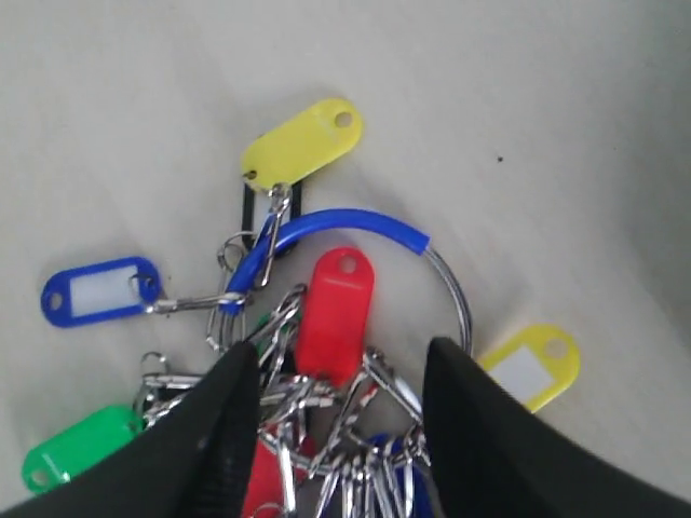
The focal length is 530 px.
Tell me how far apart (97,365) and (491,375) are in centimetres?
13.6

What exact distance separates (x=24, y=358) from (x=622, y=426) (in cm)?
20.5

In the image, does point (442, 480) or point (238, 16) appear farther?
point (238, 16)

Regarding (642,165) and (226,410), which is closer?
(226,410)

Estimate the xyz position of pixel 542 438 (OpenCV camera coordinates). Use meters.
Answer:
(0.029, 0.030, 0.079)

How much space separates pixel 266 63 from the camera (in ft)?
0.653

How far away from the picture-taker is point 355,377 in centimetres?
17.1

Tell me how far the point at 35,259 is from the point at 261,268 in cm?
8.9

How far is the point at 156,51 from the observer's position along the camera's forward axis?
205mm

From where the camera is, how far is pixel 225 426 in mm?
84

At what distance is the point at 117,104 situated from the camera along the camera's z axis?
0.204 m

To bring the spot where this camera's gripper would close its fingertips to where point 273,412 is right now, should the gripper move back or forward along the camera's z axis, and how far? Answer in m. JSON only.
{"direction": "forward", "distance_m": 0.048}

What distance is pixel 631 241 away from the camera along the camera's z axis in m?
0.175

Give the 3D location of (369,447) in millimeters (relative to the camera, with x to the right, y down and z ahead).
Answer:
(8, 66, 167)

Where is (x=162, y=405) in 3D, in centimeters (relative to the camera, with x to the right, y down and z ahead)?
(-6.0, 5.6, 17.8)

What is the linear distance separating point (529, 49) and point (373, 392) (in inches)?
5.10

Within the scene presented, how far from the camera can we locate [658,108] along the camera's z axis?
0.179 m

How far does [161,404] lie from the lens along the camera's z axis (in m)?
0.178

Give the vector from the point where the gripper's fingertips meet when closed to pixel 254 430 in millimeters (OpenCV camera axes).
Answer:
(-17, 7, -13)

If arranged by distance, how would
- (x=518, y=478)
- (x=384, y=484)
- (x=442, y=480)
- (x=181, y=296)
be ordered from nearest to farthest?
1. (x=518, y=478)
2. (x=442, y=480)
3. (x=384, y=484)
4. (x=181, y=296)

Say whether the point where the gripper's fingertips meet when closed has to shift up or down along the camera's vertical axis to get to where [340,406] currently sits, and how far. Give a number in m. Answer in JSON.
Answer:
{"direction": "down", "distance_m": 0.022}

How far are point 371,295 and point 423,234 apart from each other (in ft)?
0.085

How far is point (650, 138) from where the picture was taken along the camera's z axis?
0.178 metres

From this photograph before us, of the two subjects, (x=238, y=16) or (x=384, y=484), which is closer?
(x=384, y=484)

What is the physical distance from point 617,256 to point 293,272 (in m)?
0.107

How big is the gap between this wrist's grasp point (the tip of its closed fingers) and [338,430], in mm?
56

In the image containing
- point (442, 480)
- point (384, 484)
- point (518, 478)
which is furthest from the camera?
point (384, 484)
